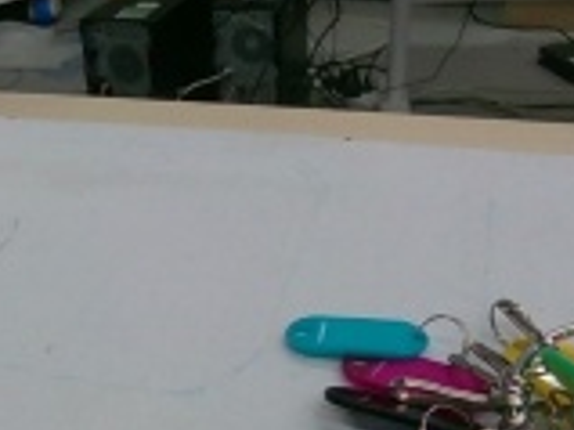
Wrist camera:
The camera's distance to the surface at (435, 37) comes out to 92.1 inches.
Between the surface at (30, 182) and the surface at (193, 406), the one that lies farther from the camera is the surface at (30, 182).
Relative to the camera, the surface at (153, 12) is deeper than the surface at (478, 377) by 54.9 inches.
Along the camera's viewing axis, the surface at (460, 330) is 11.2 inches out.
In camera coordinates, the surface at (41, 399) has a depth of 9.9 inches.
